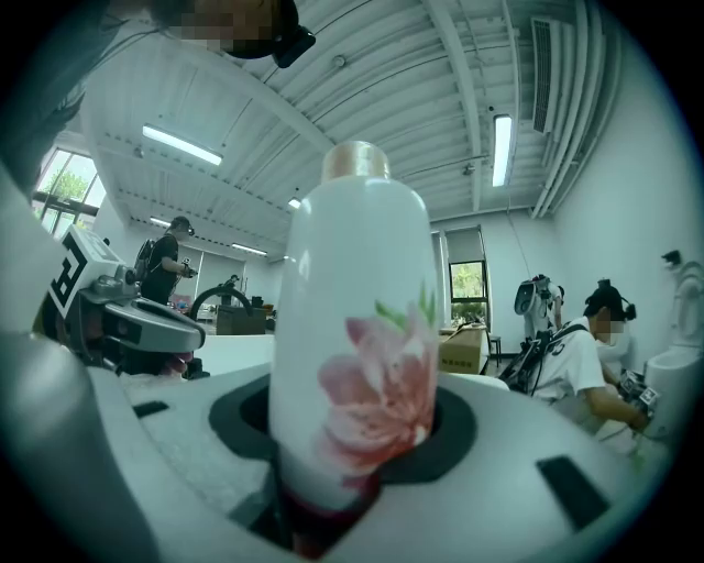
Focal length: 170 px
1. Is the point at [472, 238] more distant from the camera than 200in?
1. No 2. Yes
1
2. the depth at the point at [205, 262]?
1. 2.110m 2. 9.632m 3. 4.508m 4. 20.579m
3
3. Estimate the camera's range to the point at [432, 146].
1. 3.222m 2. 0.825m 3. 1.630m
3
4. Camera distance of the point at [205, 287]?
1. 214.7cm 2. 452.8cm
2
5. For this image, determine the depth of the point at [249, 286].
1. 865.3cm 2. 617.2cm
2
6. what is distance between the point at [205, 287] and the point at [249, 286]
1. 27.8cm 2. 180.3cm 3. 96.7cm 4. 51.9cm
2
